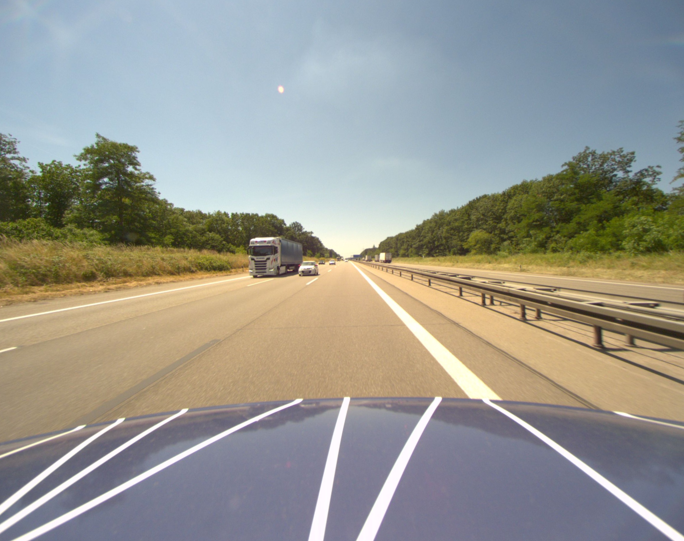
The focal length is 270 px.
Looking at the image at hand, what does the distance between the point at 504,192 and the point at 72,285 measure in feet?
257

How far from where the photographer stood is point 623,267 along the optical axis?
23875 millimetres

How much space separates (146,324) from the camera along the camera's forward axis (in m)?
7.60

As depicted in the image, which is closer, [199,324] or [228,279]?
[199,324]

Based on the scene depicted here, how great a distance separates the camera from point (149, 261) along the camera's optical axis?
23.3 m

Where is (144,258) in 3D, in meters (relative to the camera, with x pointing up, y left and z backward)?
(1.04, 16.78, -23.22)

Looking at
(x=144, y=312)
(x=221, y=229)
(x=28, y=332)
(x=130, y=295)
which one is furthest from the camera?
(x=221, y=229)

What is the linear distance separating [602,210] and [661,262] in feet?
83.3

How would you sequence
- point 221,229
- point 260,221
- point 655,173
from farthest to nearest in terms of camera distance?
1. point 260,221
2. point 221,229
3. point 655,173

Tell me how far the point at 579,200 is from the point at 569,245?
15450 mm

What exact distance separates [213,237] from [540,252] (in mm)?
66052

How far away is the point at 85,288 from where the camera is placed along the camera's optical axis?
15907 mm

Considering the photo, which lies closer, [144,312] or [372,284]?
[144,312]

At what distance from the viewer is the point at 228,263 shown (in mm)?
36305

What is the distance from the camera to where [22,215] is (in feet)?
135

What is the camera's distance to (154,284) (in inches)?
789

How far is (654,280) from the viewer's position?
1982 centimetres

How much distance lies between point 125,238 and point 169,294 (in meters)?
22.2

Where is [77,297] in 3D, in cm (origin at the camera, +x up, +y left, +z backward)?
(-138, 1359, -1417)

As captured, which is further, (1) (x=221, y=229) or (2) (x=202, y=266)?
(1) (x=221, y=229)

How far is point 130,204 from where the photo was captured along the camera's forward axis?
3443 centimetres

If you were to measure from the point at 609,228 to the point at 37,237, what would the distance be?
6296 cm

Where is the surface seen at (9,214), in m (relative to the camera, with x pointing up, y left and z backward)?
(8.45, 49.69, -41.08)
